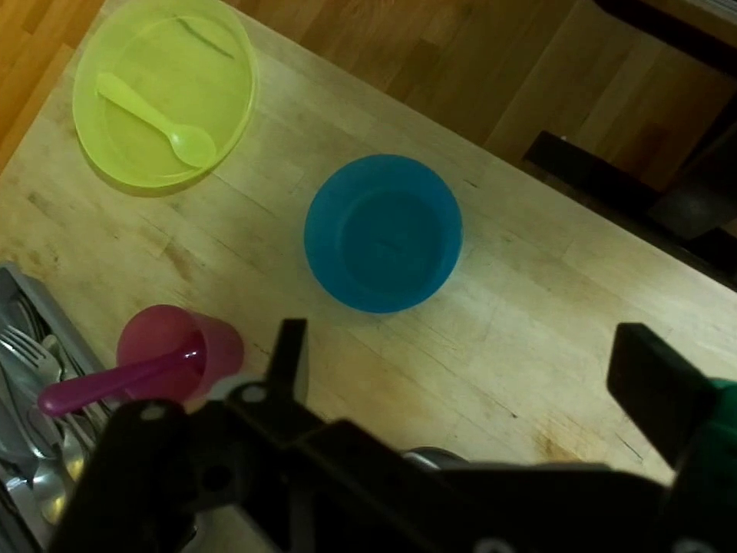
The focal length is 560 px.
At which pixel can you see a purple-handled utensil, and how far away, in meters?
(116, 386), 0.400 meters

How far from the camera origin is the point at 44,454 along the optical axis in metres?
0.502

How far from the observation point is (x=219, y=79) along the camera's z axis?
0.513m

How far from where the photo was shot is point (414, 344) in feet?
1.484

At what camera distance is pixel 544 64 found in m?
1.351

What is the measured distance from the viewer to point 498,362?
43.7cm

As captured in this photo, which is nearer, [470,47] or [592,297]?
[592,297]

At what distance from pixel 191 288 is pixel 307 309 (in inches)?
4.41

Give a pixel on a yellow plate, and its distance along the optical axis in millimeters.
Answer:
(94, 146), 524 millimeters

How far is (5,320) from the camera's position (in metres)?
0.516

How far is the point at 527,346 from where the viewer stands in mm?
434

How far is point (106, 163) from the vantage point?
51.8 cm

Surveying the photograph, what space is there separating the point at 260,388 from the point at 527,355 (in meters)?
0.351

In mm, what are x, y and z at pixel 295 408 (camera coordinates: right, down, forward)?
(-14, 26, 109)

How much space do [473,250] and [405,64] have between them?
3.674 feet

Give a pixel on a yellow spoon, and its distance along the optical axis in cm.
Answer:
(150, 115), 51.7 cm

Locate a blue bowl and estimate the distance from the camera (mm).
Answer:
[384,233], 463 mm

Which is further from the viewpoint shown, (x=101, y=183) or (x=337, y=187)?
(x=101, y=183)

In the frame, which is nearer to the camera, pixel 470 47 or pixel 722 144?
pixel 722 144

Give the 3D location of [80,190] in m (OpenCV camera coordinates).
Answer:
(-0.279, -0.083, 0.538)

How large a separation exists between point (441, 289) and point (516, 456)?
0.138m
